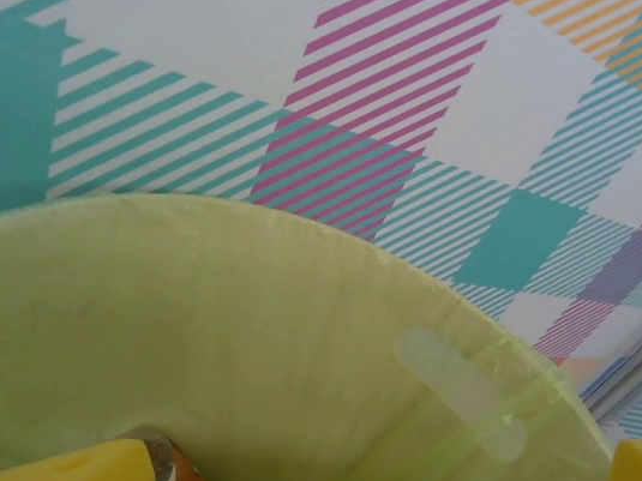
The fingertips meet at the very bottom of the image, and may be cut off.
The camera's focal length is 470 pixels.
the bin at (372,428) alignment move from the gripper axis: left 0.3 cm, down 12.5 cm
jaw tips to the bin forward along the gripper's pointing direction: 14.6 cm
